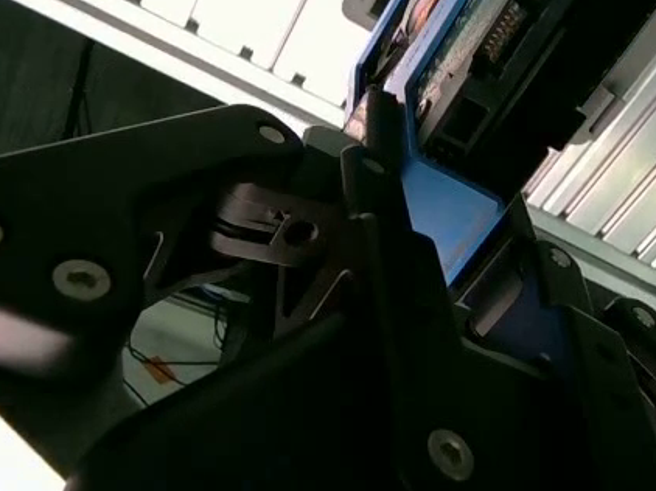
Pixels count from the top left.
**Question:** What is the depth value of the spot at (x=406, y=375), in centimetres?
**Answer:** 7.4

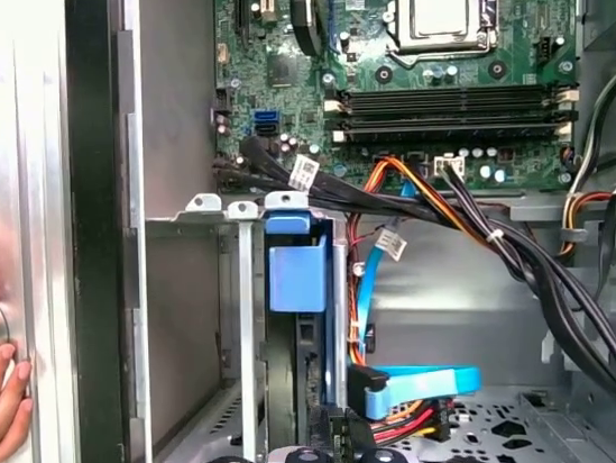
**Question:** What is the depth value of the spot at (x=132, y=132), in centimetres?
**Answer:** 17.4

